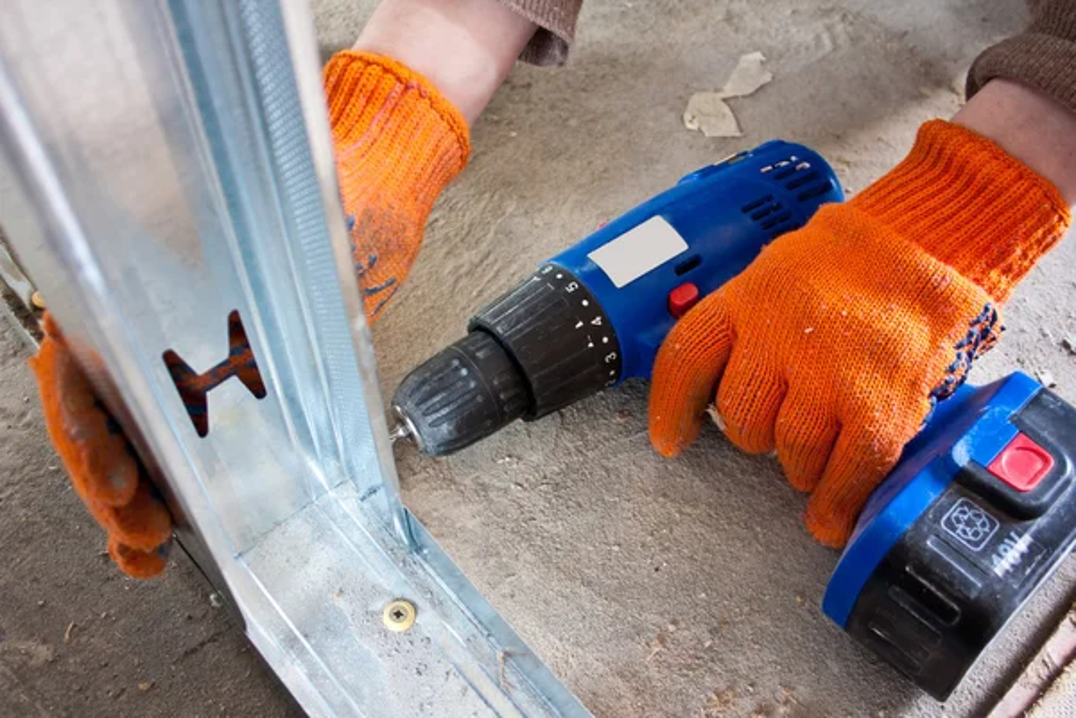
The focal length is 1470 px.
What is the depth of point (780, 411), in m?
0.574
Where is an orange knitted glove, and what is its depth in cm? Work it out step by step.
Position in the image: (861, 322)
Opposite edges: (664, 455), (1026, 167)
Size in pixels = sqrt((1026 - 664)^2 + (455 - 167)^2) = 463 px
Physical size: about 18.2 cm
Distance from the camera = focal length * physical size / size in pixels = 1470 * 18.2 / 463 = 57.8 cm
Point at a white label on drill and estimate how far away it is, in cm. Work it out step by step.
Position in the image: (639, 252)
Opposite edges: (601, 268), (678, 232)
Size in pixels = sqrt((678 - 601)^2 + (268 - 232)^2) = 85 px
Physical size: about 3.5 cm
Distance from the camera = focal length * physical size / size in pixels = 1470 * 3.5 / 85 = 60.5 cm
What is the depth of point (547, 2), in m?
0.672
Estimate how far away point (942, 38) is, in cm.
81.0
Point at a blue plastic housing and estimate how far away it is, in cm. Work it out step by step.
Position in the image: (709, 234)
Opposite edges: (605, 309), (816, 155)
Size in pixels = sqrt((816 - 605)^2 + (309 - 155)^2) = 261 px
Physical size: about 11.2 cm
Distance from the camera = focal length * physical size / size in pixels = 1470 * 11.2 / 261 = 63.1 cm
